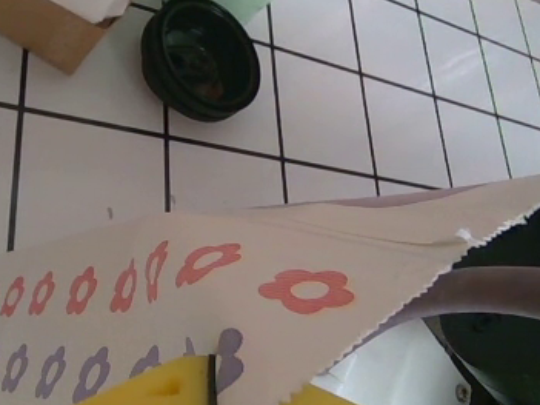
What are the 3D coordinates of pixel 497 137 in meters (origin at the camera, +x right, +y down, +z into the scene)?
(0.239, -0.069, 0.664)

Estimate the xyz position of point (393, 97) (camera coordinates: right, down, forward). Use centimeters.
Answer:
(11.4, -9.8, 57.6)

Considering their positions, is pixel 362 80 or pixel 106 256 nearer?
pixel 106 256

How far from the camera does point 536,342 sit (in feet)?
0.401

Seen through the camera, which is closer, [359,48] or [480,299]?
[480,299]

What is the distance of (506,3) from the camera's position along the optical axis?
0.769 meters

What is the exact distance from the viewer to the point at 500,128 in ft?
2.203

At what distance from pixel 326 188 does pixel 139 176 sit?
163 mm

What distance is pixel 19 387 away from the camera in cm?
16.5

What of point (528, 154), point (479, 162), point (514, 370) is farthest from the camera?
point (528, 154)

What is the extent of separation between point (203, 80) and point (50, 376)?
0.302 m

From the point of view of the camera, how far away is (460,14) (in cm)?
69.6

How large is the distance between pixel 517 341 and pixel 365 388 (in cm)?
7.4

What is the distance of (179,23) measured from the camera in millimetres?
415

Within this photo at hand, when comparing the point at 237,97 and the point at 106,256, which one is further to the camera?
the point at 237,97

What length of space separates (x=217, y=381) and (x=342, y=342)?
0.058ft

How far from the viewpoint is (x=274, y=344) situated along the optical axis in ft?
0.286

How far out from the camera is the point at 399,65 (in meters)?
0.597

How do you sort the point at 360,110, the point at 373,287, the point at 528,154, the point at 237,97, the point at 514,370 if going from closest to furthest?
the point at 373,287 → the point at 514,370 → the point at 237,97 → the point at 360,110 → the point at 528,154

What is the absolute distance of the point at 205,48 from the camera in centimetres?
43.6

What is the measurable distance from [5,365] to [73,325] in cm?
4.0

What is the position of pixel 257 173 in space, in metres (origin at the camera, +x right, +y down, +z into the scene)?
(-0.010, -0.022, 0.452)

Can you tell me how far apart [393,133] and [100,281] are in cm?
43.7
